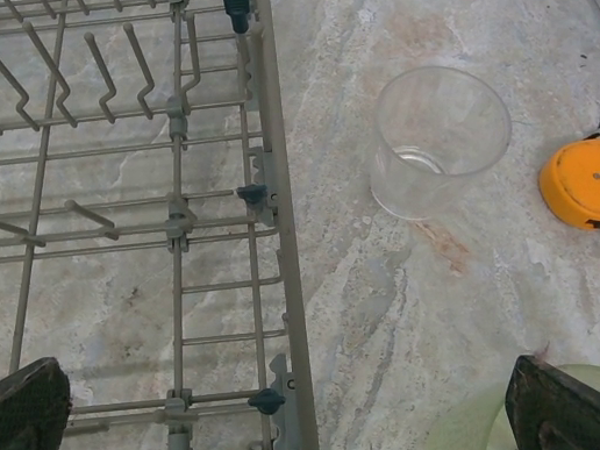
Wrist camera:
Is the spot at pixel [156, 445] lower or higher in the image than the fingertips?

lower

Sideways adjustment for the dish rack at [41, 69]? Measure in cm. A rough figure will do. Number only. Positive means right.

-20

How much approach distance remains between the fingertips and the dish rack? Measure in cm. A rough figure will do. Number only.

31

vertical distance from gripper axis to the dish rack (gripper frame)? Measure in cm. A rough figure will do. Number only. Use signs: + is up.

2

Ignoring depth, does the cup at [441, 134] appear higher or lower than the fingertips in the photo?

higher

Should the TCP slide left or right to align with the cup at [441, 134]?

right

